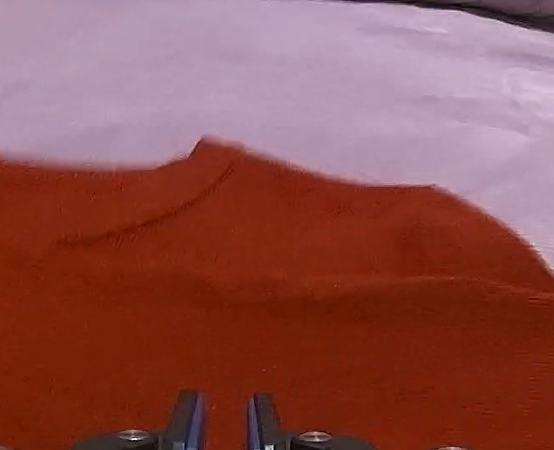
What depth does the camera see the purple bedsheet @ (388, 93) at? approximately 40.9cm
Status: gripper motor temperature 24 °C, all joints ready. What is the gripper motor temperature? The gripper motor temperature is 24 °C.
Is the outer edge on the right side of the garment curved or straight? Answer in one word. Curved
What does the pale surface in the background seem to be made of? Fabric
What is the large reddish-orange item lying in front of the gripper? A garment, likely a shirt
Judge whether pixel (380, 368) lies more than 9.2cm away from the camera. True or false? true
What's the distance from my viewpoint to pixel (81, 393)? approximately 17.2cm
